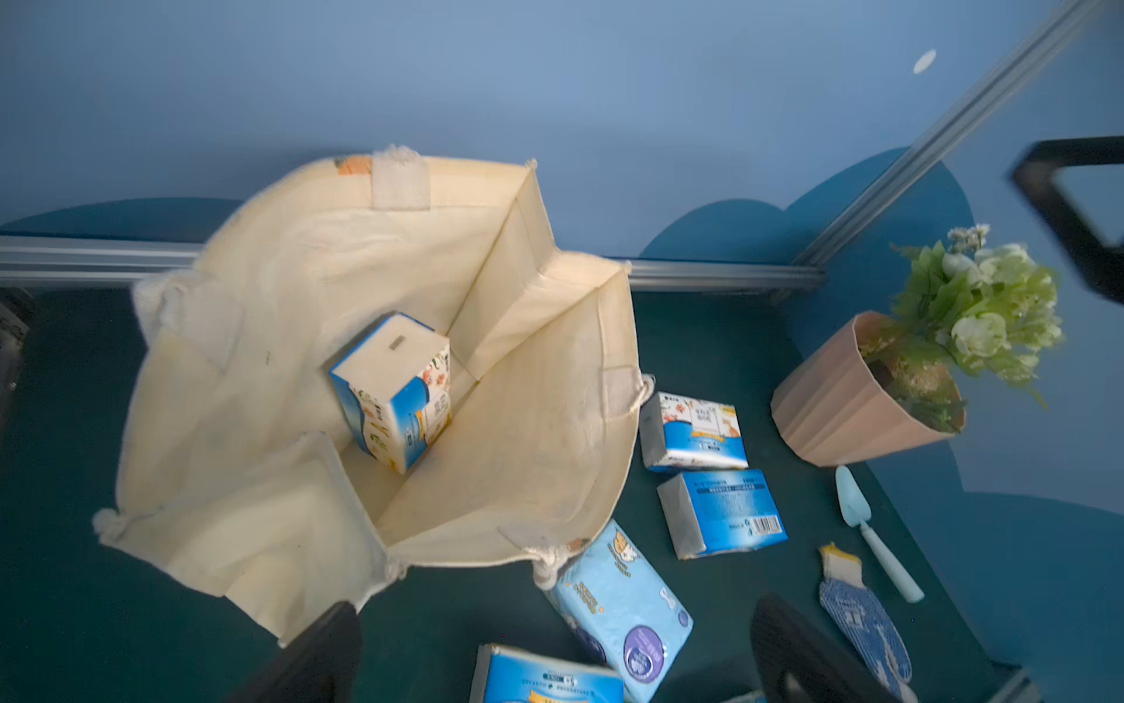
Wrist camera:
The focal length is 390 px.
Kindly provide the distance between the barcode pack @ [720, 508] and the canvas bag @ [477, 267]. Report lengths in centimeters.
38.6 cm
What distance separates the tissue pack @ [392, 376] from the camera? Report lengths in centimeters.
32.1 cm
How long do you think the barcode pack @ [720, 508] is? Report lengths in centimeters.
14.2 cm
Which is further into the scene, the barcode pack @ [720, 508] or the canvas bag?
the barcode pack
